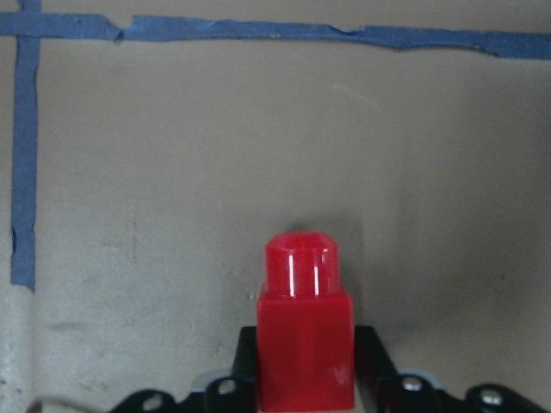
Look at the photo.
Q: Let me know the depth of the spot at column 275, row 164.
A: ~0.158 m
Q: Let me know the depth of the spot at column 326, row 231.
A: ~0.159 m
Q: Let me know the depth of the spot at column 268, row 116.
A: ~0.157 m
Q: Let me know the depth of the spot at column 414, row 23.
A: ~0.154 m
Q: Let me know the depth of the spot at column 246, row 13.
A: ~0.155 m
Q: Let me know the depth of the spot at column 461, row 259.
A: ~0.158 m
